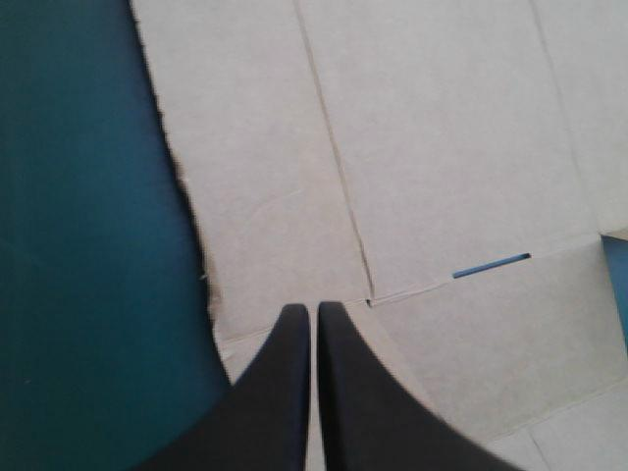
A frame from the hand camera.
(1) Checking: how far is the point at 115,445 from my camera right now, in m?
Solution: 0.254
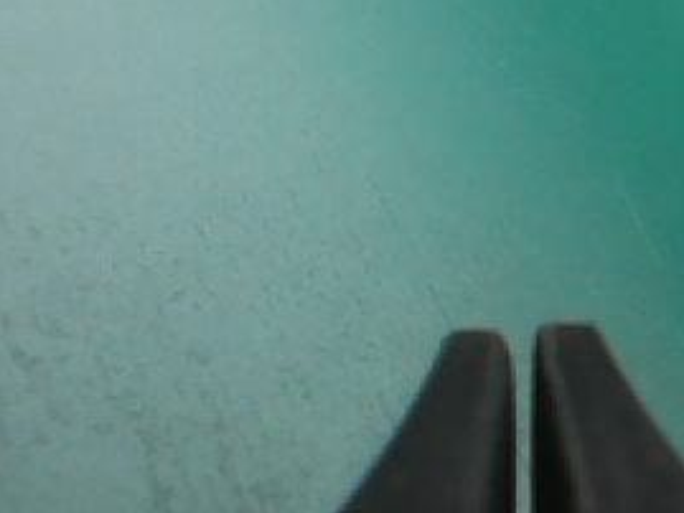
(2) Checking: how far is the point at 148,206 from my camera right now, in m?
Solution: 0.488
